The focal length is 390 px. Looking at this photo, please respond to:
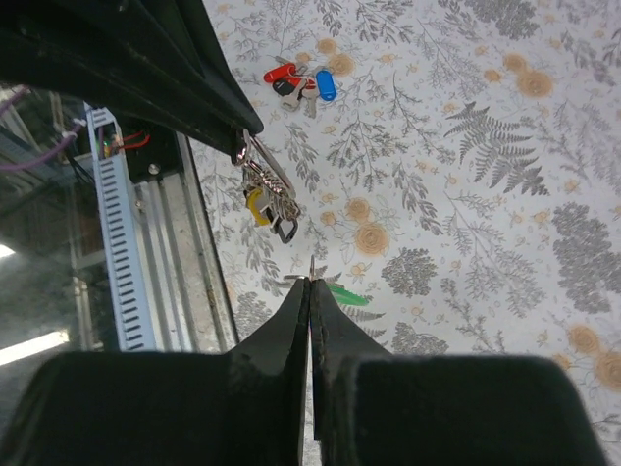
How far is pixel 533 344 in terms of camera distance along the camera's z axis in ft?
1.33

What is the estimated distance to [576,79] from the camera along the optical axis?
1.669ft

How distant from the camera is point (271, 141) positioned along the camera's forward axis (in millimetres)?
511

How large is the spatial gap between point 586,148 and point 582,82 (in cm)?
10.1

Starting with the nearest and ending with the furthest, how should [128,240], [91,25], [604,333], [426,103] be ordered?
[91,25] → [604,333] → [128,240] → [426,103]

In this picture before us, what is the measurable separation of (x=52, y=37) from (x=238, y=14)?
547mm

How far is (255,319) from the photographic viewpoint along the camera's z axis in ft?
1.43

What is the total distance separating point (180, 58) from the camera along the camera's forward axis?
141 millimetres

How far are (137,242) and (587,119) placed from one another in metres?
0.59

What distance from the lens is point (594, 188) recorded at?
1.500 feet

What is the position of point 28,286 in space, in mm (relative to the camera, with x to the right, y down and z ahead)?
(-347, 66, 469)

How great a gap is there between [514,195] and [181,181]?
419 millimetres

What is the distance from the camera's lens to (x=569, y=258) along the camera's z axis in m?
0.43

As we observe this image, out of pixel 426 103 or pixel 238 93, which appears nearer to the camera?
pixel 238 93

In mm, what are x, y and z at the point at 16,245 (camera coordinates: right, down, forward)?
(-377, 16, 489)

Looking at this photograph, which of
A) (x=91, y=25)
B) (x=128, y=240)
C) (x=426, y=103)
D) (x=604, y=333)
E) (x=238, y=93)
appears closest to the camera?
(x=91, y=25)

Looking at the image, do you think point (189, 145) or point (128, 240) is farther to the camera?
point (189, 145)

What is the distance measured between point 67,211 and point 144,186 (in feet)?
0.35

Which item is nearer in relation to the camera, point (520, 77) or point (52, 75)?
point (52, 75)

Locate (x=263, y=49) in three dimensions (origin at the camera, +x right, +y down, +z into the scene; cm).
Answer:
(-6.9, -26.9, 56.4)

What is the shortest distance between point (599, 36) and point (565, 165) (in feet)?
0.71

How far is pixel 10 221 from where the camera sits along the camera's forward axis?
501 millimetres

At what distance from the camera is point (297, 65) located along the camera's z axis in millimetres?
550
